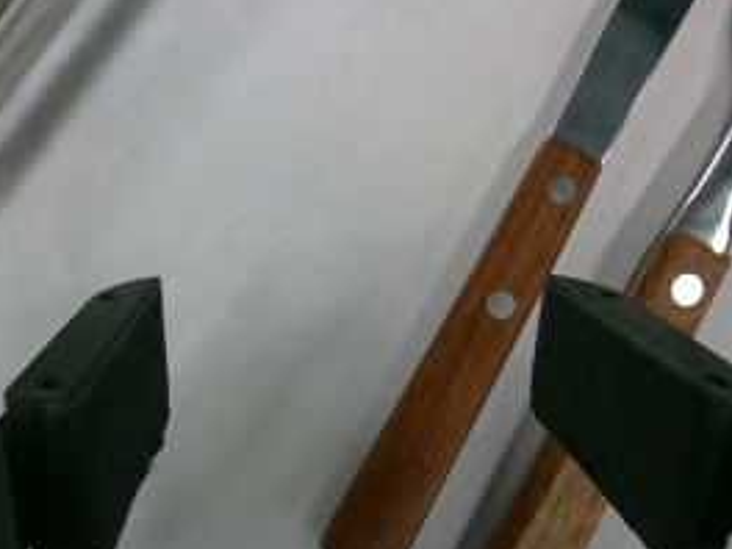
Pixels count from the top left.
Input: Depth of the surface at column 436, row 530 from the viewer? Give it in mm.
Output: 130 mm or so.
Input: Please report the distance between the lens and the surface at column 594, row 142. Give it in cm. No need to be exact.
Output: About 14 cm.
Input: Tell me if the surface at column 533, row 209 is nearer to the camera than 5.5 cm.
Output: No.
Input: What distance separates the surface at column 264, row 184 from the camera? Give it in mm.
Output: Roughly 131 mm.
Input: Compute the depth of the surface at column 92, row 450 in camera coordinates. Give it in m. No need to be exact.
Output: Somewhere near 0.06 m.
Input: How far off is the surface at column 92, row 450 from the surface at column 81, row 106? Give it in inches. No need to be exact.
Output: Estimated: 4 in.
